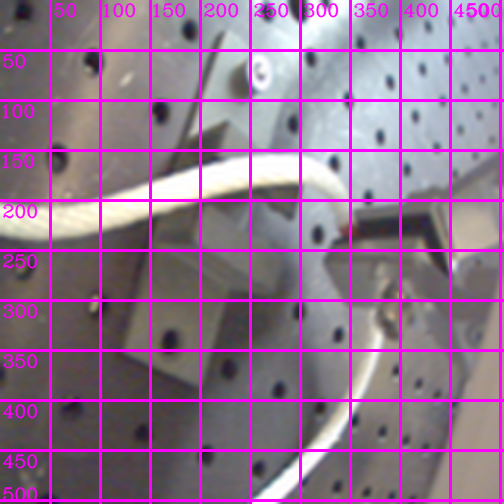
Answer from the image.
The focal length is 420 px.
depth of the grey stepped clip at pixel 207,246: 0.102 meters
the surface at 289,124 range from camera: 0.160 meters
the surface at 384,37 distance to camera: 0.189 meters
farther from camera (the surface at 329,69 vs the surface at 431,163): the surface at 431,163
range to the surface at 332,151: 0.167 meters
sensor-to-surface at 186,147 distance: 0.124 meters
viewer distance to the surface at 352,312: 0.177 meters
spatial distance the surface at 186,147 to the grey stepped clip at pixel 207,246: 0.033 meters
